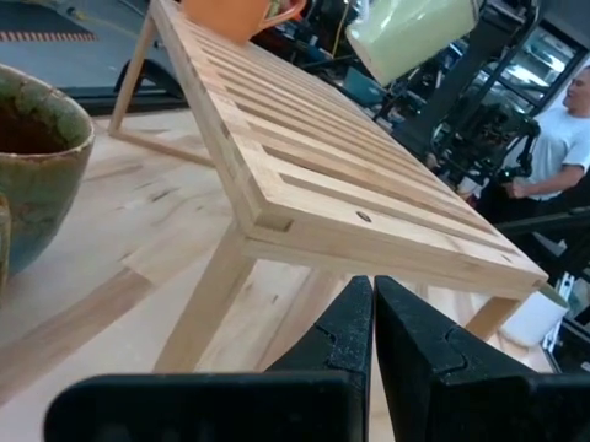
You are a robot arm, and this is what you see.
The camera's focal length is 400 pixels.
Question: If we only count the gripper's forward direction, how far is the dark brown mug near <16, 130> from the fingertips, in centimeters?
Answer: 14.9

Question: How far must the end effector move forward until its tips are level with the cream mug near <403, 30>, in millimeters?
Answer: 393

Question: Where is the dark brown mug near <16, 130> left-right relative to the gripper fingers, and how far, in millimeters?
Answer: left by 206

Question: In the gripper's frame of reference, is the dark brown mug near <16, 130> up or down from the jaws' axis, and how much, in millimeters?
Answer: up by 28

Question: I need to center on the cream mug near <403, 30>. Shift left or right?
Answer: right

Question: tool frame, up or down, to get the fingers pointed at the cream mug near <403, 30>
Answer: up

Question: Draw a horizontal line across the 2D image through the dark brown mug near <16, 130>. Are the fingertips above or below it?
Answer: below

